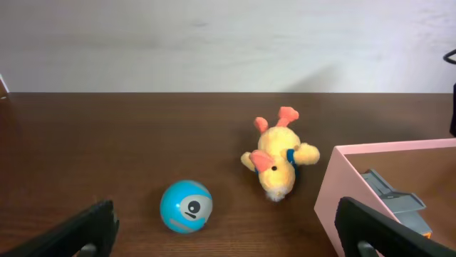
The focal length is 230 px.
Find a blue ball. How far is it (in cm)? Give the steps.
Position in the image: (186, 204)
Opposite edges: (186, 180), (186, 233)
Apparent span = 233 - 180 = 53 px
Actual span ≈ 5.5 cm
Distance from the camera = focal length × actual span / apparent span = 230 × 5.5 / 53 = 23.9 cm
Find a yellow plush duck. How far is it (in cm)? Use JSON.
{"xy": [282, 153], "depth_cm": 32.7}
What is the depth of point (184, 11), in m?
0.517
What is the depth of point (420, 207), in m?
0.214
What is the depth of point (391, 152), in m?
0.255
